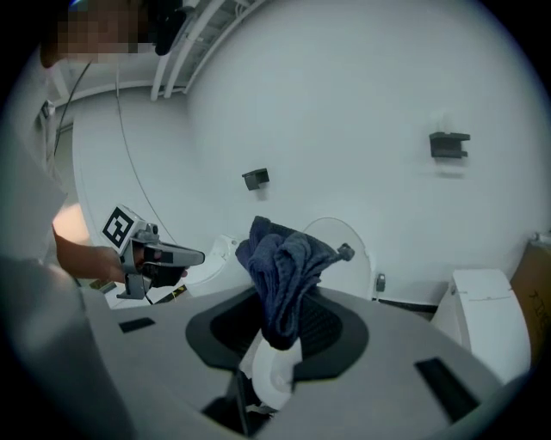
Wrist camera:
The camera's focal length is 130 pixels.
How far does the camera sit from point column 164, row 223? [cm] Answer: 126.6 centimeters.
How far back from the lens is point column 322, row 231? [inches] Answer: 19.5 inches.
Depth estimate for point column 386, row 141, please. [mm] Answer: The depth is 439 millimeters.
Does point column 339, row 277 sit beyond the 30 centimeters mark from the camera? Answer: Yes.
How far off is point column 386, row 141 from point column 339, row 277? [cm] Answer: That's roughly 65.6 centimeters.
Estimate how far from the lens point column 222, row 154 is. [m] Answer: Estimated at 1.153 meters.
